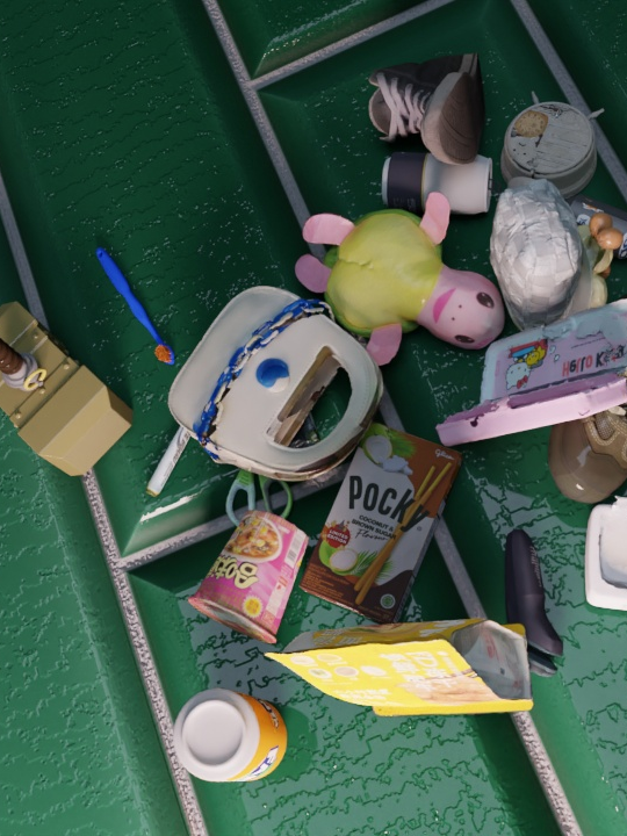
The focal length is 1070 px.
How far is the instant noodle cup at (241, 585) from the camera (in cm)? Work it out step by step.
Opposite edges: (283, 517), (228, 627)
Actual span across the line of sight ≈ 12.2 cm
Span in pixels = √((283 − 228)² + (627 − 517)²) = 123 px
Depth = focal length × actual span / span in pixels = 1070 × 12.2 / 123 = 106.1 cm
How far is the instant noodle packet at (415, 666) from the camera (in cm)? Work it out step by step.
Opposite edges: (264, 654), (527, 648)
Actual span across the line of sight ≈ 22.9 cm
Span in pixels = √((527 − 264)² + (654 − 648)²) = 263 px
Depth = focal length × actual span / span in pixels = 1070 × 22.9 / 263 = 93.2 cm
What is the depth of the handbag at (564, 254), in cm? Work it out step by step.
Opposite edges: (526, 177), (526, 329)
Actual span across the line of sight ≈ 15.2 cm
Span in pixels = 329 − 177 = 152 px
Depth = focal length × actual span / span in pixels = 1070 × 15.2 / 152 = 107.0 cm
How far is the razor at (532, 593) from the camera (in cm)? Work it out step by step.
Opposite edges: (508, 532), (550, 675)
Actual span across the line of sight ≈ 14.4 cm
Span in pixels = √((550 − 508)² + (675 − 532)²) = 149 px
Depth = focal length × actual span / span in pixels = 1070 × 14.4 / 149 = 103.4 cm
